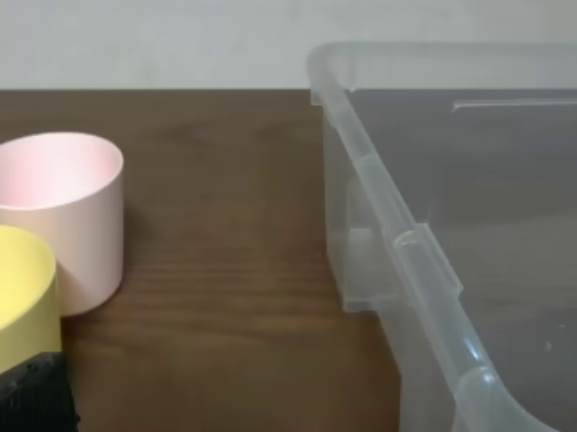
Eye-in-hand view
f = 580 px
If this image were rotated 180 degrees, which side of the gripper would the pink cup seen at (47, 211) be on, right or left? Right
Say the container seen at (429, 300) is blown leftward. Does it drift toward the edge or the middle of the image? The middle
